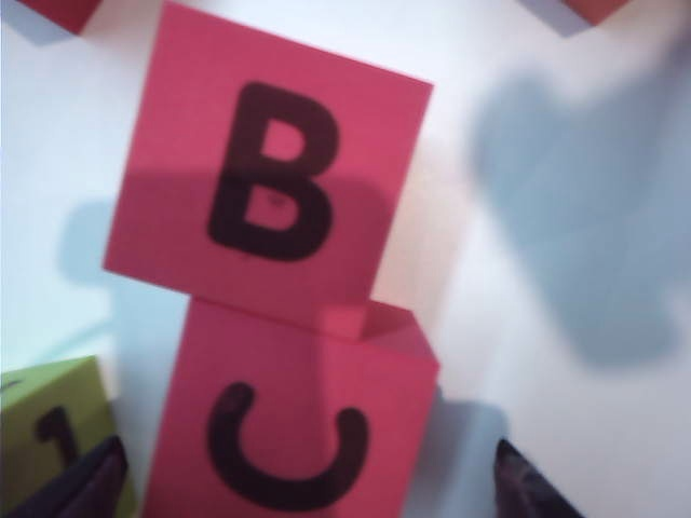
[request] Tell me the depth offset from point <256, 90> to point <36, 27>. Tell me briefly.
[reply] Estimated 1.8 inches.
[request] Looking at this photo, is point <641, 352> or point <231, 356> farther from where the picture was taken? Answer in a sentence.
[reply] My answer is point <641, 352>.
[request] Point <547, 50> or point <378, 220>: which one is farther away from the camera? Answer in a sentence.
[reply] Point <547, 50>, it's more distant.
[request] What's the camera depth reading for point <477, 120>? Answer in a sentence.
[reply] It's roughly 5.5 inches from the lens.
